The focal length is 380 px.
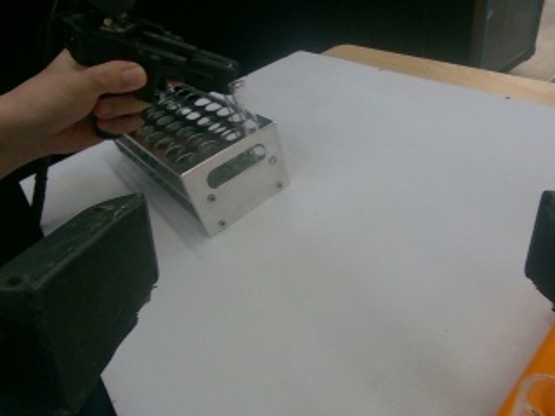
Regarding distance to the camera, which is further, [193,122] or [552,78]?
[552,78]

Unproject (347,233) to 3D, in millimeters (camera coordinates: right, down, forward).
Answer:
(61, 22, 321)

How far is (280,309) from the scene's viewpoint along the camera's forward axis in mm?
280

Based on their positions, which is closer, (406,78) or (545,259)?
(545,259)

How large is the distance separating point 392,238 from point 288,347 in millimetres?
122

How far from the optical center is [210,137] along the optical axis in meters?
0.35

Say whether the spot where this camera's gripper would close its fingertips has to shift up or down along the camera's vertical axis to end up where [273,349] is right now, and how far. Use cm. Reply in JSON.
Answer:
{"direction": "down", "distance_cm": 8.7}

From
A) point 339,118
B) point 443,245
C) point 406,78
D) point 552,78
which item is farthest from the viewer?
point 552,78

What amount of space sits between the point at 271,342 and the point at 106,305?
20.7cm

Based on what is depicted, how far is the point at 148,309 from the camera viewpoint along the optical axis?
0.31m

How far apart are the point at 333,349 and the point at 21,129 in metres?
0.32

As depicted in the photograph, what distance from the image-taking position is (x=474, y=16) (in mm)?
1335

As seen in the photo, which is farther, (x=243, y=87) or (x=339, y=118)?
(x=339, y=118)

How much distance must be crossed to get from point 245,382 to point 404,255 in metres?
0.15

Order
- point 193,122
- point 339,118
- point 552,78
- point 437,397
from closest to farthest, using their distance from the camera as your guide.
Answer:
point 437,397, point 193,122, point 339,118, point 552,78

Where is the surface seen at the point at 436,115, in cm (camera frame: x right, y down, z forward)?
(18.9, -11.1, 43.2)

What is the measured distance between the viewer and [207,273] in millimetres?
325

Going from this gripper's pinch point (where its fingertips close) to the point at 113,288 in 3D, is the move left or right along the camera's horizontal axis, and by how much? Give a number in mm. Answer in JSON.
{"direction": "left", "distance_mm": 50}

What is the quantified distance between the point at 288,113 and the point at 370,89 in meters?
0.12

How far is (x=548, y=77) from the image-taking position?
68.81 inches

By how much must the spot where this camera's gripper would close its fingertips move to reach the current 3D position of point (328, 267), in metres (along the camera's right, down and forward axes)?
(0.021, 0.039, 0.187)

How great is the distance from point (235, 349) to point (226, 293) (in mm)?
50

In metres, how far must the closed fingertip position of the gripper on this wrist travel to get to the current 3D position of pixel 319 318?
0.17

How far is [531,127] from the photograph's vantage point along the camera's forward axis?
14.68 inches

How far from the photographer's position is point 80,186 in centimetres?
48.5

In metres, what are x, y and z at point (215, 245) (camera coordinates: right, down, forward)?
(-0.055, 0.034, 0.349)

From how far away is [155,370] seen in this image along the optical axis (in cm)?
26.7
